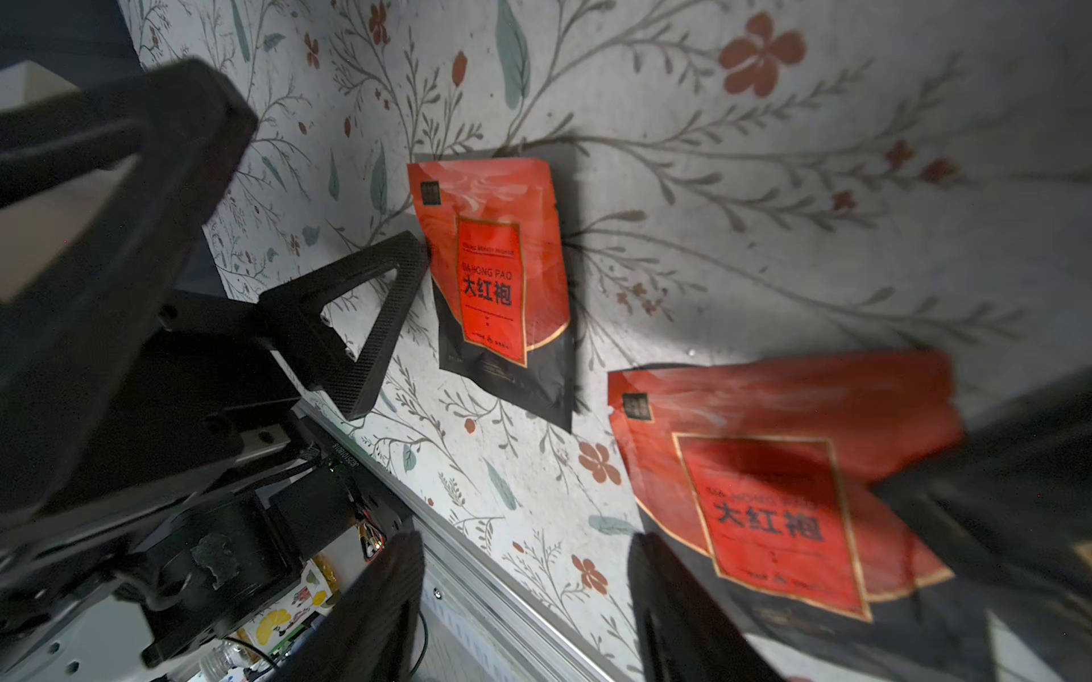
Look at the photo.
Whats the length of the red-orange label near 491,254
I need it in cm. Answer: 4.7 centimetres.
Estimate the camera's range to the red-orange label near 491,254. I need it in cm. Answer: I'd estimate 13.8 centimetres.
